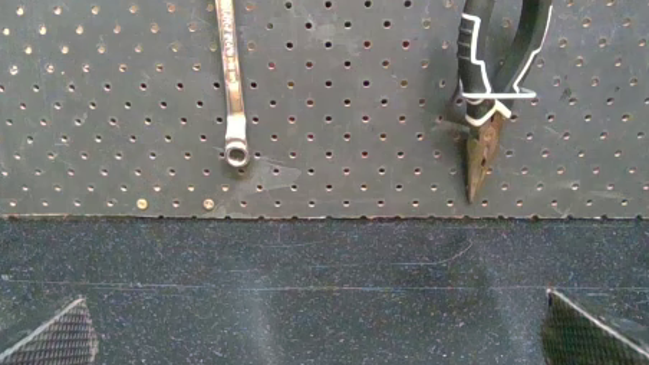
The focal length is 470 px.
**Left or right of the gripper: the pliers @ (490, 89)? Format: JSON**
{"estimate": "right"}

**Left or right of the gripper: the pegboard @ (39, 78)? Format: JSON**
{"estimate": "left"}

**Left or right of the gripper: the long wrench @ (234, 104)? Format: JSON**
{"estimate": "left"}

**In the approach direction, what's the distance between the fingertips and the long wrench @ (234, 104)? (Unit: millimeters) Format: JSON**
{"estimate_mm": 234}

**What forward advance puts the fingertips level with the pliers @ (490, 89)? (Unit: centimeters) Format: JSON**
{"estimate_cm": 21.4}

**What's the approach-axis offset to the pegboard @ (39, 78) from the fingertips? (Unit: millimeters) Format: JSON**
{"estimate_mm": 236}

